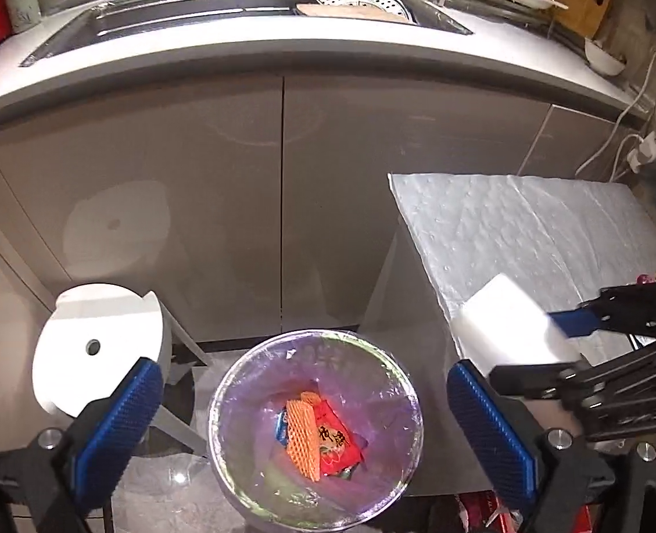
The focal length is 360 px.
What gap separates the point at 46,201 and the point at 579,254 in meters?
0.798

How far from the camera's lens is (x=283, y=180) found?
53.4 cm

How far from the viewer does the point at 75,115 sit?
0.346 meters

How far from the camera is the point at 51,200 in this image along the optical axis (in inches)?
17.14

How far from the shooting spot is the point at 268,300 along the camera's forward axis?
811mm

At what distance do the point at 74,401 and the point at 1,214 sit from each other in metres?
0.353

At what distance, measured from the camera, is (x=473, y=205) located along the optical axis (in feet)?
1.418

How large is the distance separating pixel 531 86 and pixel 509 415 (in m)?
0.561

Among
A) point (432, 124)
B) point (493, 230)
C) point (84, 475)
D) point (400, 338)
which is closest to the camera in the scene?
point (84, 475)

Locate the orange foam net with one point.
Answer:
[302, 437]

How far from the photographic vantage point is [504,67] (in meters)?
0.412

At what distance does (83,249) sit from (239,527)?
76.8cm

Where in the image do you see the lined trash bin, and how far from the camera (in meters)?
(392,373), 0.462 meters

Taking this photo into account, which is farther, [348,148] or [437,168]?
[437,168]

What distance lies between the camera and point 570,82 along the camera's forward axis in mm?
439

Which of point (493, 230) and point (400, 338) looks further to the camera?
point (400, 338)

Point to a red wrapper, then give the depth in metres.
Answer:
(337, 443), 0.530 metres

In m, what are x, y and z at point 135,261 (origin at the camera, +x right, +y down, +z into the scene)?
(-0.362, -0.009, 0.605)

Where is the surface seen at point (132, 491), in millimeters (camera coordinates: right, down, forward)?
(-526, 621, 730)

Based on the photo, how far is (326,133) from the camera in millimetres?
476
